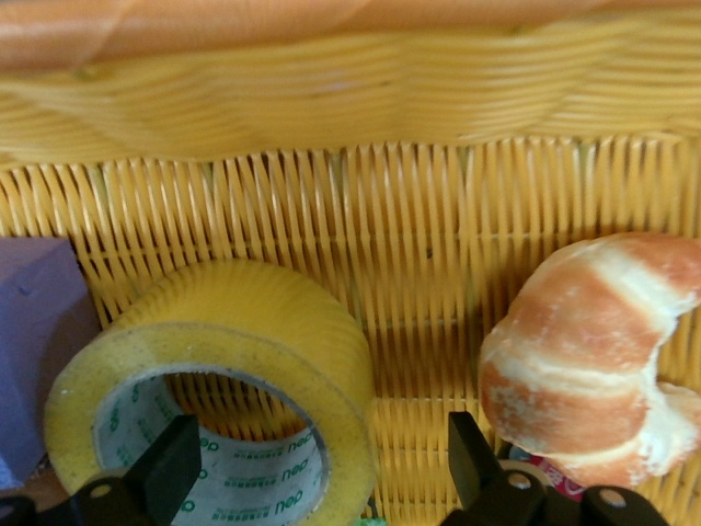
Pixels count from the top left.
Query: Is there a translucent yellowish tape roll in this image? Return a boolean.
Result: true
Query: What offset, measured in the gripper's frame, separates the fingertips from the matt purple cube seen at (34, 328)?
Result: left 9.9 cm / up 4.0 cm / back 1.4 cm
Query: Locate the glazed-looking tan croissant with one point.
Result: (592, 340)
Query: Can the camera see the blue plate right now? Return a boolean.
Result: false
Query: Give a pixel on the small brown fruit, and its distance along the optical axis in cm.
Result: can't see any small brown fruit
